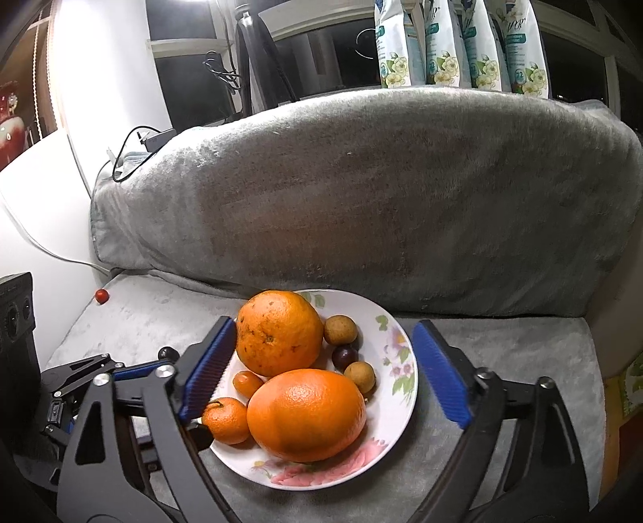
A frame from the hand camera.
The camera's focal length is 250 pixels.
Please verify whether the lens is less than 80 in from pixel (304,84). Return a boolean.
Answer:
true
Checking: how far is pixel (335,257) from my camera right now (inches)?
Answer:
8.5
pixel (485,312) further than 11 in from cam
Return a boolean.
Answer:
false
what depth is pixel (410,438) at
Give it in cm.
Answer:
13.2
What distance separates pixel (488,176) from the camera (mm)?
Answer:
131
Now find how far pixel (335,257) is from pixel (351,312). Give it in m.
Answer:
0.051
